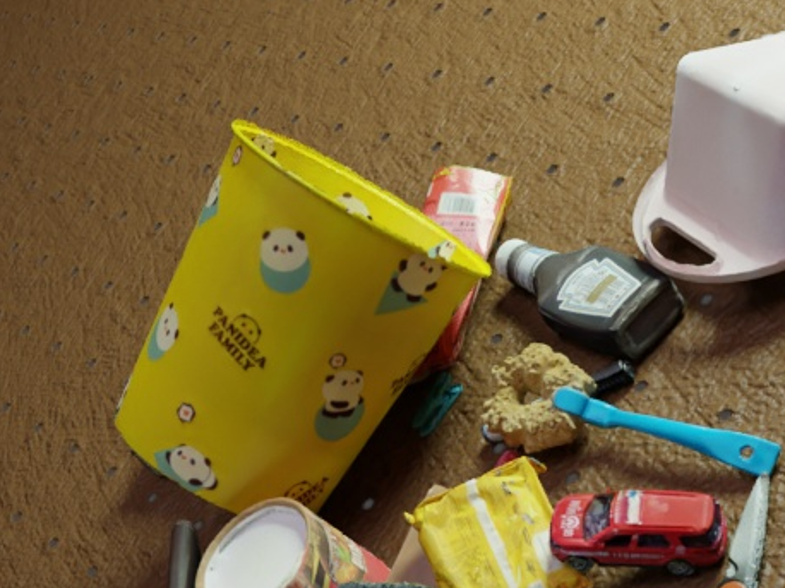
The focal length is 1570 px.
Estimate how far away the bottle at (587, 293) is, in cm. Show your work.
Endpoints: (495, 251), (674, 328)
Physical span ≈ 15.6 cm
Apparent span = √((674 − 495)² + (328 − 251)²) = 195 px
Distance from the camera = focal length × physical span / apparent span = 1570 × 15.6 / 195 = 125.6 cm
